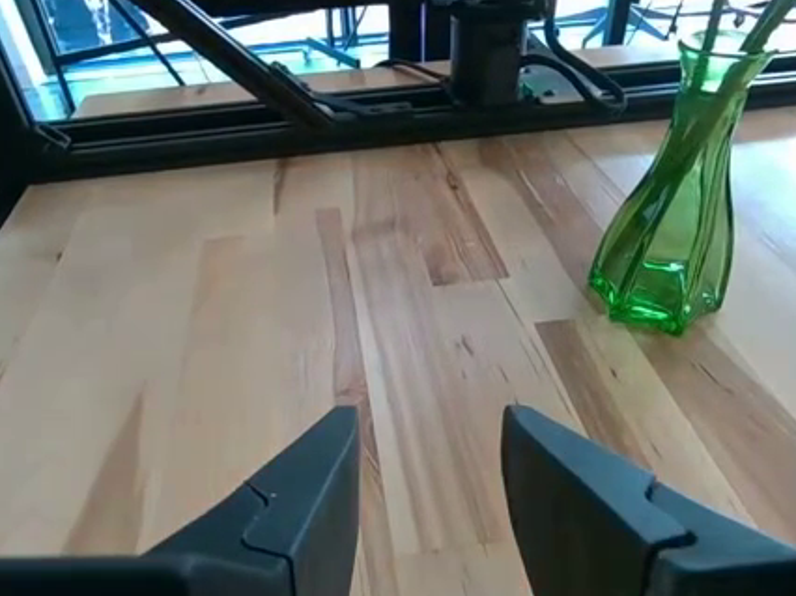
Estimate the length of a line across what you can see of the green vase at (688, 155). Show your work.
Physical span ≈ 12.6 cm
Edges: (647, 325), (716, 42)
Apparent span = √((716 − 647)² + (325 − 42)²) = 291 px
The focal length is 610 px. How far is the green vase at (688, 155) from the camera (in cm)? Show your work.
Distance from the camera = focal length × physical span ÷ apparent span = 610 × 12.6 ÷ 291 = 26.4 cm
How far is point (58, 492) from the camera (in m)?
0.242
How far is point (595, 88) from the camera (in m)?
0.471
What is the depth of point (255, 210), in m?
0.406
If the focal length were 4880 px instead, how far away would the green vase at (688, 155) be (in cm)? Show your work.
Distance from the camera = focal length × physical span ÷ apparent span = 4880 × 12.6 ÷ 291 = 211.3 cm
